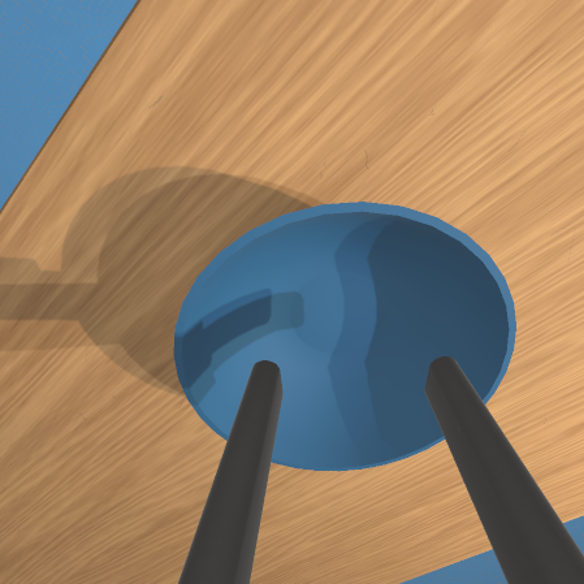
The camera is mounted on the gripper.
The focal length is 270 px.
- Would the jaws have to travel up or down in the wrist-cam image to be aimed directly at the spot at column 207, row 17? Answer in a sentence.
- In the wrist camera frame, the gripper points at the spot at column 207, row 17 by going up.
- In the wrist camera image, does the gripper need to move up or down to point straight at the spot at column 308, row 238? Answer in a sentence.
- To face the spot at column 308, row 238 head-on, the arm should shift in its camera frame up.
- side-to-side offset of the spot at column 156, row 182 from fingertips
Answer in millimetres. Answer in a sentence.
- Measured sideways from the fingers, the position of the spot at column 156, row 182 is 89 mm to the left.
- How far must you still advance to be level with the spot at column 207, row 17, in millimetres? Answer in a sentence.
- The axial distance from the jaws to the spot at column 207, row 17 is 57 mm.
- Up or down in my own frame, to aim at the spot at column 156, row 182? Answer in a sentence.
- To aim directly at the spot at column 156, row 182, the end effector must shift, in its own camera frame, up.
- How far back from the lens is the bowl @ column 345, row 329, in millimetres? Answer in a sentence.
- The distance between the camera and the bowl @ column 345, row 329 comes out to 165 mm.
